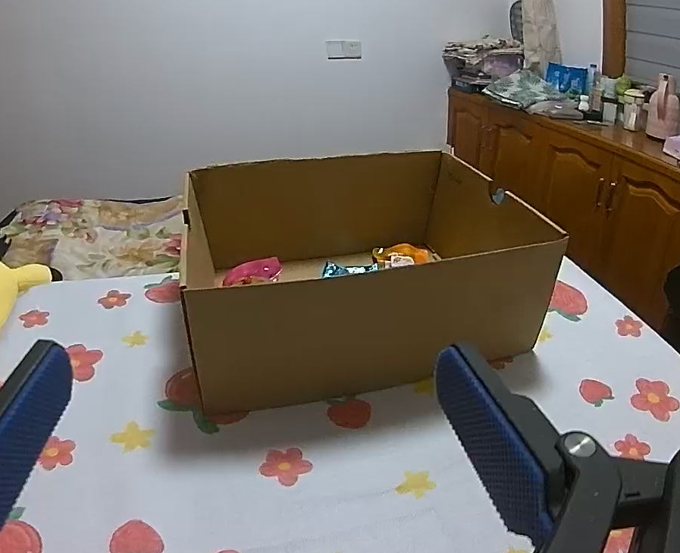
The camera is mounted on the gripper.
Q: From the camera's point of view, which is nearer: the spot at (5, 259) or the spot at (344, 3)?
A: The spot at (5, 259).
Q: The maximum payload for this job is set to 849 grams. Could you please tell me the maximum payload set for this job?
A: The maximum payload for this job is 849 grams.
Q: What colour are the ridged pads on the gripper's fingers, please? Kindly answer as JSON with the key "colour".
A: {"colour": "blue"}
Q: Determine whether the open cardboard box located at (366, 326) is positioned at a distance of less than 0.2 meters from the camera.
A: No.
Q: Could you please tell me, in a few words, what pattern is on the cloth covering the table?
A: Strawberries, flowers and yellow stars
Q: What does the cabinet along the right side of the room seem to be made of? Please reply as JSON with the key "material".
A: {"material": "wood"}
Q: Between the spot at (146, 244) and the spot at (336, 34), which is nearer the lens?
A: The spot at (146, 244).
